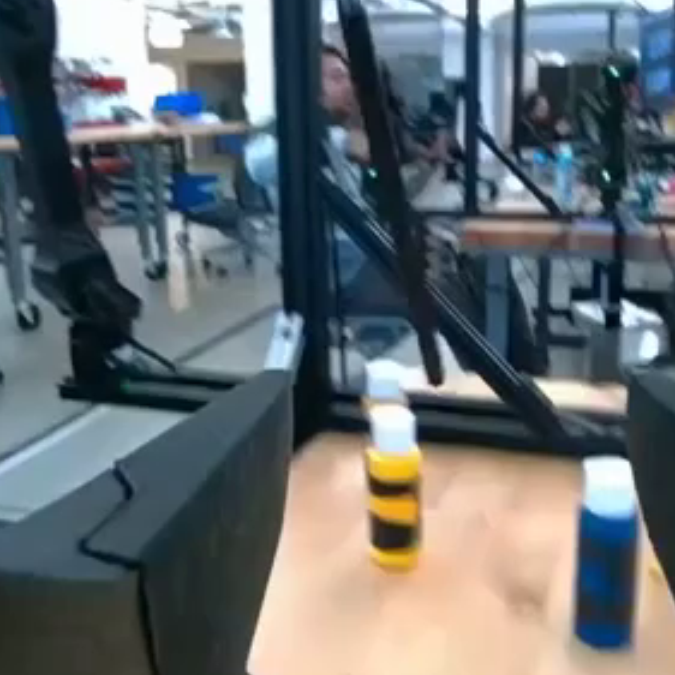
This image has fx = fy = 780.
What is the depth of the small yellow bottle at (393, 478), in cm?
50.2
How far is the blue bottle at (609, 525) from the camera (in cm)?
42.3
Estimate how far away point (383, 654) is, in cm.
42.1
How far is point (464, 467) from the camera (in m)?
0.641
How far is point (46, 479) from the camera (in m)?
2.441
